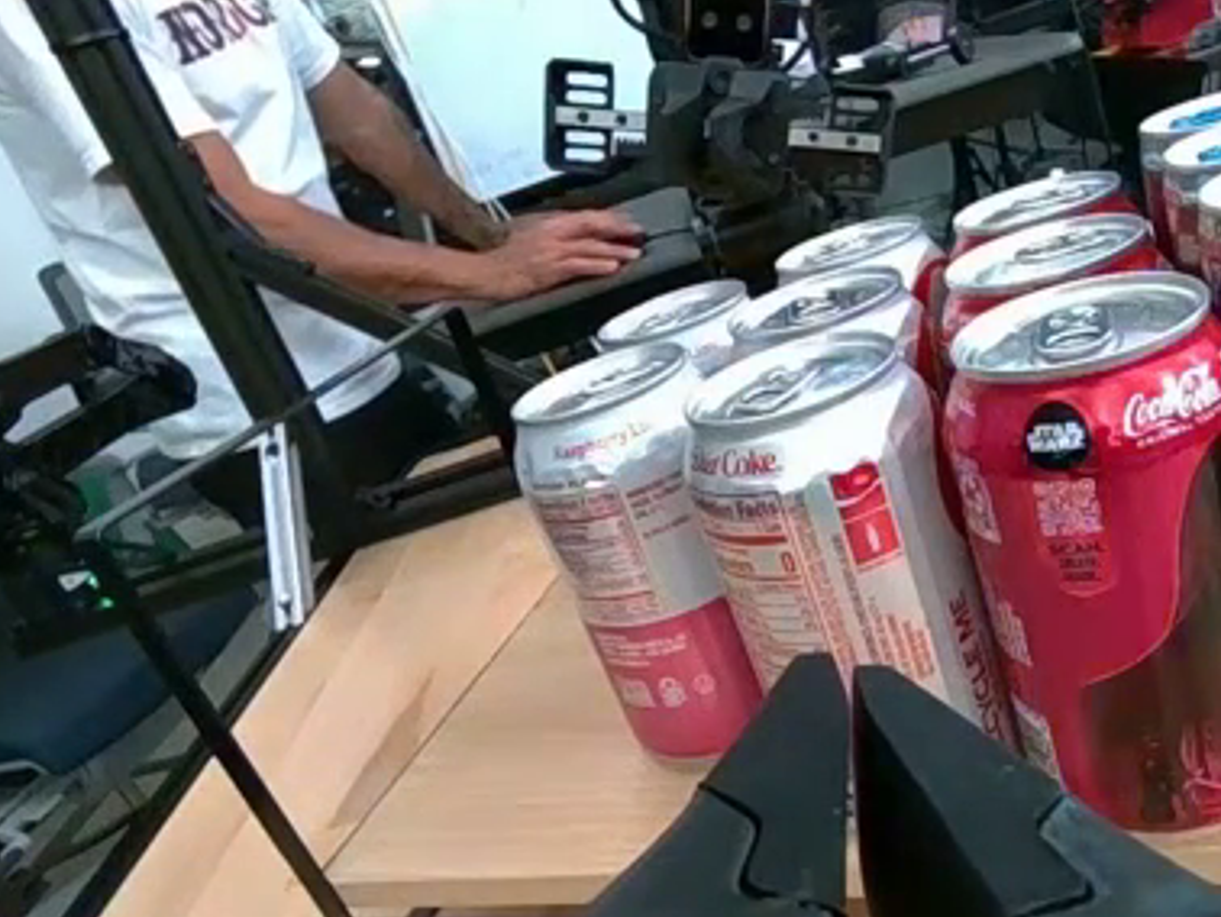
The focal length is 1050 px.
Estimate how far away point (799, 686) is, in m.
0.095
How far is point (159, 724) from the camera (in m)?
1.521
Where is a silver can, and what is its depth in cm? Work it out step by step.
Location: (818, 492)
Endpoints: (726, 587), (955, 528)
Apparent size = sqrt((955 - 726)**2 + (587 - 528)**2) = 236 px
Real size ~ 5.6 cm
Distance from the camera = focal length * real size / apparent size = 1050 * 5.6 / 236 = 24.9 cm
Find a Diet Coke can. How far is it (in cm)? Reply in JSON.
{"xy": [602, 418], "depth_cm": 28.9}
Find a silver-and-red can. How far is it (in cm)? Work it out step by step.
Location: (1061, 192)
Endpoints: (953, 227), (1123, 185)
Apparent size = sqrt((1123 - 953)**2 + (227 - 185)**2) = 175 px
Real size ~ 5.4 cm
Distance from the camera = focal length * real size / apparent size = 1050 * 5.4 / 175 = 32.4 cm
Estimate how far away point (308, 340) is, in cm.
79.4
